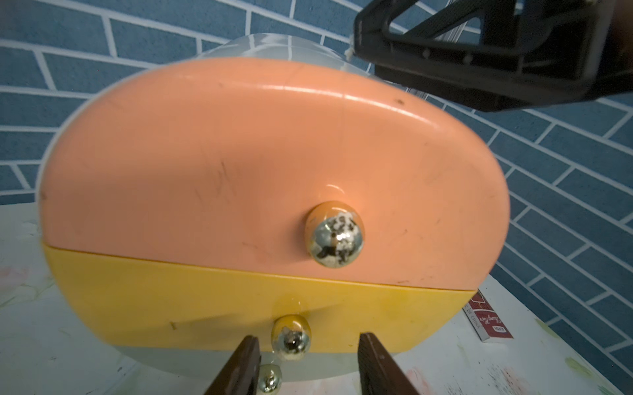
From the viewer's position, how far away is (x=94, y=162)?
6.5cm

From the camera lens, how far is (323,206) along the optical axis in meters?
0.08

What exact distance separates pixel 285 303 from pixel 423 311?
0.276ft

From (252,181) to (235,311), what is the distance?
0.07 metres

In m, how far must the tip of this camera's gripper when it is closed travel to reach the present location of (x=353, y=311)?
0.04

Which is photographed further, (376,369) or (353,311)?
(353,311)

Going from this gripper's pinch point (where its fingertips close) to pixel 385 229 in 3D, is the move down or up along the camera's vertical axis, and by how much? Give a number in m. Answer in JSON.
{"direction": "up", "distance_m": 0.044}

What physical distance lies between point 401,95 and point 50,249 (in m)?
0.13

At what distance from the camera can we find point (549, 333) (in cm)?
38.8

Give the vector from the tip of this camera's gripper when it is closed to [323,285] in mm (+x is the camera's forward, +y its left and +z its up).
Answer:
(11, -7, 17)

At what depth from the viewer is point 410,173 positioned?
0.07 meters

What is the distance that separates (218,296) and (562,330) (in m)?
0.64

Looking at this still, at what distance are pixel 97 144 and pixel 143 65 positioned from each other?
0.30 metres

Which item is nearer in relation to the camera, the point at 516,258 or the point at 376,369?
the point at 376,369

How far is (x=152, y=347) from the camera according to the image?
127mm

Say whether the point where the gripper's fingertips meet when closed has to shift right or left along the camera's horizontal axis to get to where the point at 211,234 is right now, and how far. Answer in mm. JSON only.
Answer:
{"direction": "left", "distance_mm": 36}

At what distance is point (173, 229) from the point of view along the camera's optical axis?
0.261 feet

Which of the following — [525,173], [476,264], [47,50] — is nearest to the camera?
[476,264]

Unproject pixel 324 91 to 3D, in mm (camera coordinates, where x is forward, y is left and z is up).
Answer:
(59, -4, 30)

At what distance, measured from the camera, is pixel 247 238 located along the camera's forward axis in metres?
0.08

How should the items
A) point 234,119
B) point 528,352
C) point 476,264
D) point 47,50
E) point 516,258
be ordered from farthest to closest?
point 516,258 > point 528,352 > point 47,50 > point 476,264 > point 234,119

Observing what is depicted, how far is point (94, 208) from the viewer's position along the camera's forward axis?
73mm

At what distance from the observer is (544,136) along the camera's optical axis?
0.40 meters

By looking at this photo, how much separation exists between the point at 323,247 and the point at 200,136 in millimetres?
48

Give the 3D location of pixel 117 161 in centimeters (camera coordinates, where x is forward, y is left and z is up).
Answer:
(6.5, 5.6, 1.4)

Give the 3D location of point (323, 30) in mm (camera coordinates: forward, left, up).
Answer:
(363, -23, 277)
